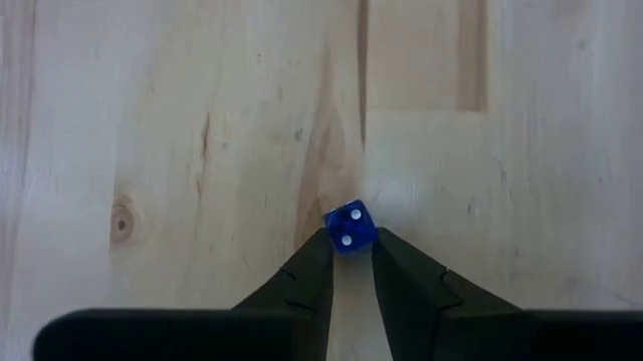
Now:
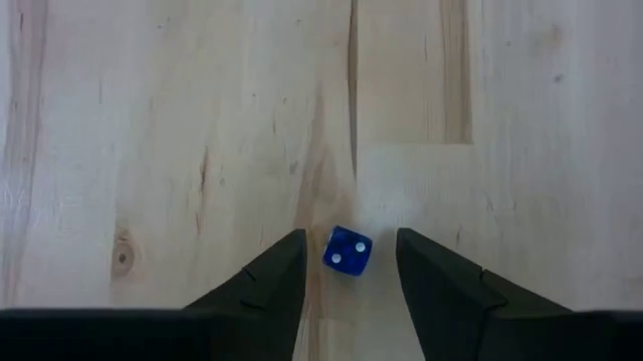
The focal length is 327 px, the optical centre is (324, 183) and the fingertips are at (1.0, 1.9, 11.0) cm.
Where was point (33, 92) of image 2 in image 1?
[26, 49]
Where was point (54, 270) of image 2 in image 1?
[52, 236]
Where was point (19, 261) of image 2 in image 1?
[16, 226]
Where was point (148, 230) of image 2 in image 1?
[148, 196]
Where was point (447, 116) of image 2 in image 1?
[461, 82]
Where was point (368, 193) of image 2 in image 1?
[376, 160]
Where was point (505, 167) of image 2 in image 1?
[521, 138]
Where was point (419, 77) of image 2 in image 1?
[433, 40]
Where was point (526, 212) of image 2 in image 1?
[542, 185]
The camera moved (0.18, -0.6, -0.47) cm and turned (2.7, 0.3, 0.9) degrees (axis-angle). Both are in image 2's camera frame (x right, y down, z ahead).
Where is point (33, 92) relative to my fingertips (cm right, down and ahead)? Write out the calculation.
Match in image 1: (26, 49)
Lens distortion: small
Without the rotation = (26, 49) rotated by (-2.7, -0.3, -0.9) degrees = (26, 71)
Disparity in y = 71 - 92 = -21 px
Pixels from centre = 71 - 183 = -112 px
Depth = (focal length · move down - pixels from centre · move ahead) / disparity = (327 · (-0.6) - (-112) · (-0.47)) / (-21) = (-196.2 - 52.64) / (-21) = -248.84 / (-21) = 11.8 cm
Right of the camera = (x - centre x) · depth / focal length = (33 - 324) · 11.8 / 327 = -10.5 cm
Down from the camera = (y - centre y) · depth / focal length = (92 - 183) · 11.8 / 327 = -3.3 cm
From the fingertips = (right, down, depth) - fingertips = (-10.5, -3.3, 11.8) - (1.0, 1.9, 11.0) = (-11.5, -5.2, 0.8) cm
Between the fingers? no
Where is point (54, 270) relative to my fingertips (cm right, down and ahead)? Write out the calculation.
Match in image 1: (52, 236)
Lens distortion: small, but the parallax is too slight for a reliable depth
Estimated depth ≈ 11.5 cm
Right of the camera = (x - centre x) · depth / focal length = (54 - 324) · 11.5 / 327 = -9.5 cm
Down from the camera = (y - centre y) · depth / focal length = (270 - 183) · 11.5 / 327 = 3.1 cm
From the fingertips = (right, down, depth) - fingertips = (-9.5, 3.1, 11.5) - (1.0, 1.9, 11.0) = (-10.5, 1.2, 0.5) cm
Between the fingers? no
